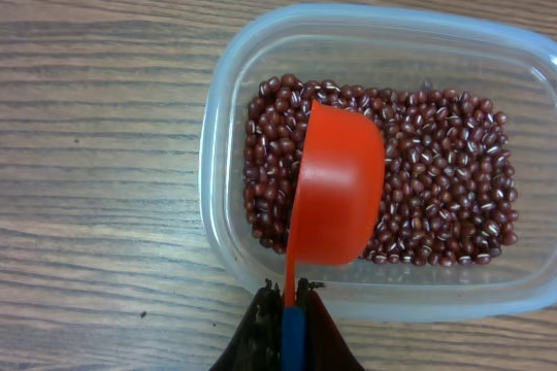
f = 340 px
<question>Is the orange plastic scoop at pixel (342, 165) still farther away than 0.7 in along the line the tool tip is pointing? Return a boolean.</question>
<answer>True</answer>
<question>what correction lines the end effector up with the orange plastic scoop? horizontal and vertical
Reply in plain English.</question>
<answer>About 0.6 in to the right and 1.1 in up.</answer>
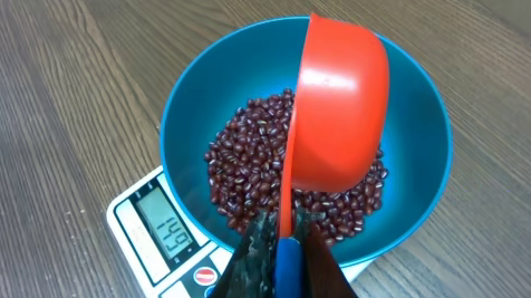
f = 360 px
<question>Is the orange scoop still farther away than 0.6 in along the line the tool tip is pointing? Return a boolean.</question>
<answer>True</answer>
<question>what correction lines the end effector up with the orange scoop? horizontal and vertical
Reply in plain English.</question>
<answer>About 0.6 in to the right and 1.2 in up.</answer>
